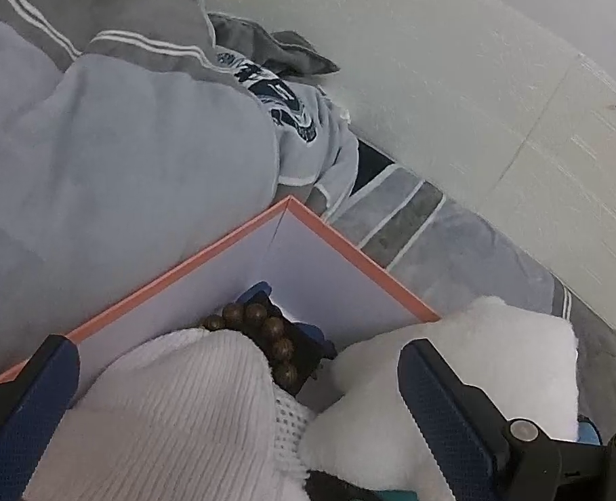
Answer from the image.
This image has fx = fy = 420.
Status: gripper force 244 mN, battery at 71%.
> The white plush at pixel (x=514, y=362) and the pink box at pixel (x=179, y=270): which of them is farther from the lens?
pink box
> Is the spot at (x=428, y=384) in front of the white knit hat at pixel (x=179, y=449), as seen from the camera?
Yes.
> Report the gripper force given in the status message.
244 mN
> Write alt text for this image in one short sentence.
Gripper fingers above an open box holding white ribbed fabric, a fluffy white item and a string of brown beads.
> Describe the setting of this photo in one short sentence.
It looks like a bed with grey striped bedding beside a pale wall.
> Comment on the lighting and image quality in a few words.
Dim indoor light, slightly soft and grainy.
